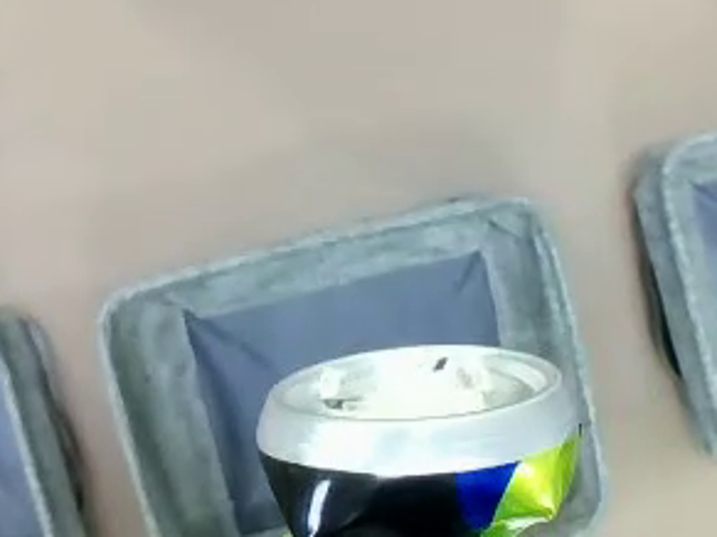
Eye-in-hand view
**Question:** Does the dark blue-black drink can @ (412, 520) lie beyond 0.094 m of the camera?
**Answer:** Yes

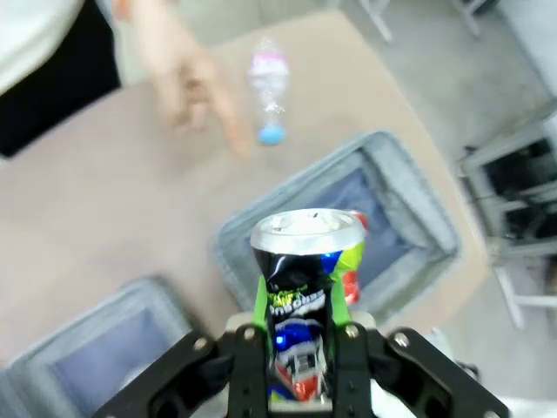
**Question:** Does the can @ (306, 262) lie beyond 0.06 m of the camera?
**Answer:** Yes

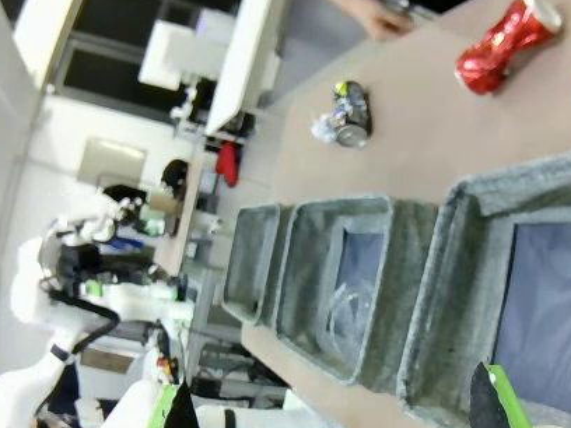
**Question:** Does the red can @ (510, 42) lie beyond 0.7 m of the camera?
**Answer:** No

